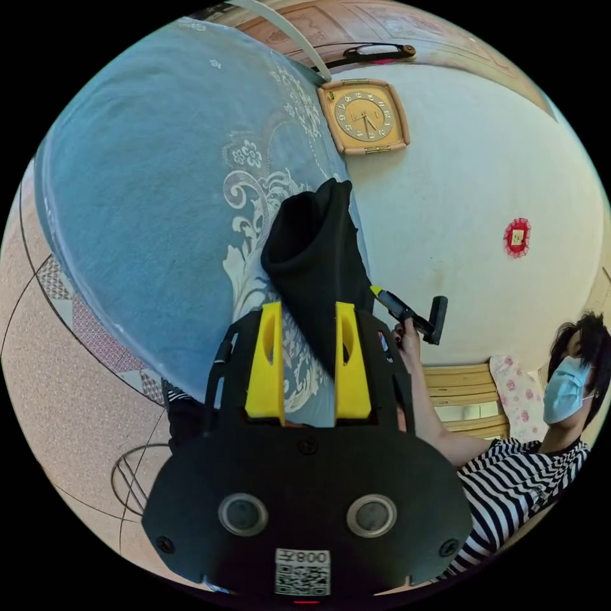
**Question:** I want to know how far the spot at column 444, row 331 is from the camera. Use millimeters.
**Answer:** 1438 millimeters

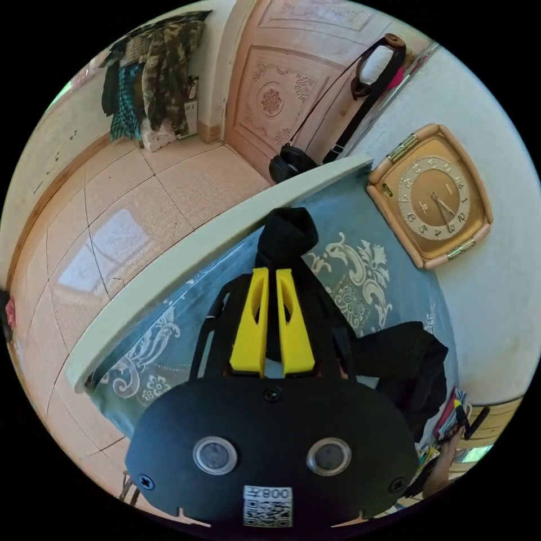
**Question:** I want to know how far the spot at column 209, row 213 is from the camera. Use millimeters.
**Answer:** 954 millimeters

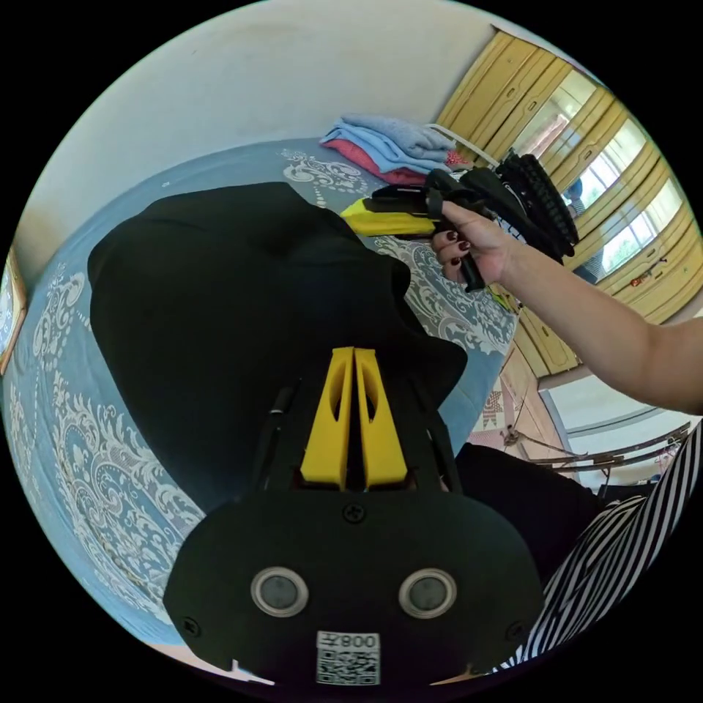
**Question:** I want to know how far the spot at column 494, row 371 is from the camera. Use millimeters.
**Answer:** 372 millimeters

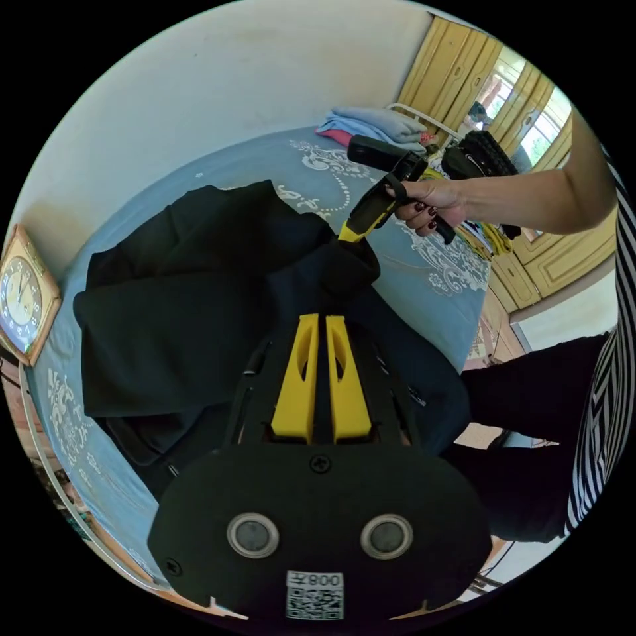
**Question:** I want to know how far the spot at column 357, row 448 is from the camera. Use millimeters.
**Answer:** 51 millimeters

